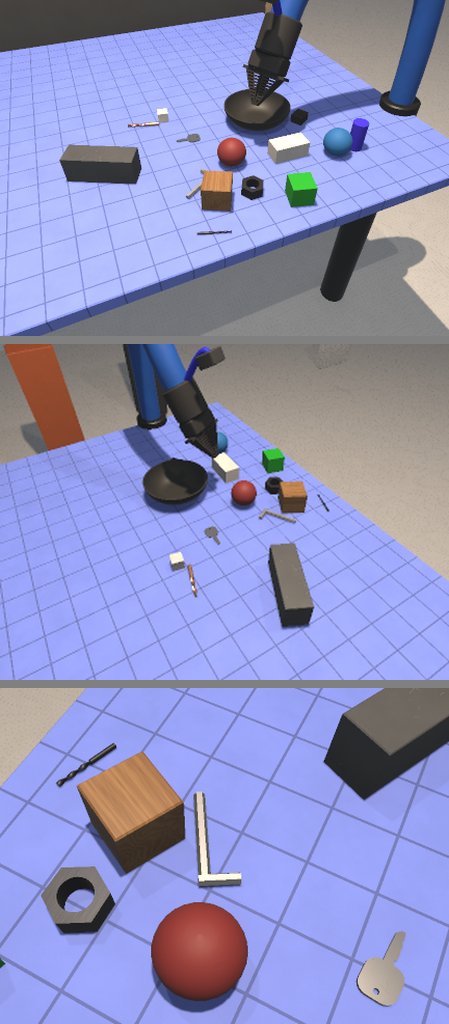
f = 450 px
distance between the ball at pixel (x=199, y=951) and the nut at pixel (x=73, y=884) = 11.1 cm
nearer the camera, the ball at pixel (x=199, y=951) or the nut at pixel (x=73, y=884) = the ball
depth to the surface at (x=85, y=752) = 36.1 cm
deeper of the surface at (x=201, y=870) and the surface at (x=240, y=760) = the surface at (x=240, y=760)
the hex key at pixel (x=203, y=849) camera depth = 31.9 cm
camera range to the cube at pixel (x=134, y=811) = 28.0 cm
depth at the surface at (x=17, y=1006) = 27.2 cm
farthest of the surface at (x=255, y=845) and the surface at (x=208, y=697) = the surface at (x=208, y=697)
